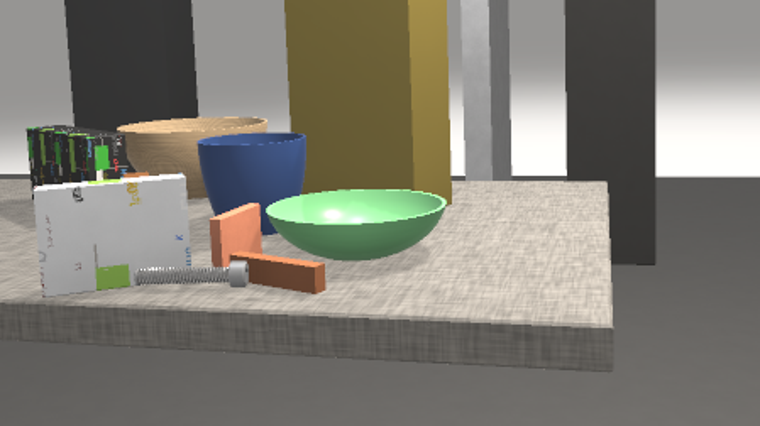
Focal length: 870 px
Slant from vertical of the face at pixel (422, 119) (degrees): 0
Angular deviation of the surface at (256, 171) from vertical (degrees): 7
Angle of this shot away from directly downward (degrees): 78
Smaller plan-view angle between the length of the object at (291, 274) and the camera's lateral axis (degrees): 35
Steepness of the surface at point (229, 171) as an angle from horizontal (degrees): 84
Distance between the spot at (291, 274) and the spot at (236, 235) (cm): 8
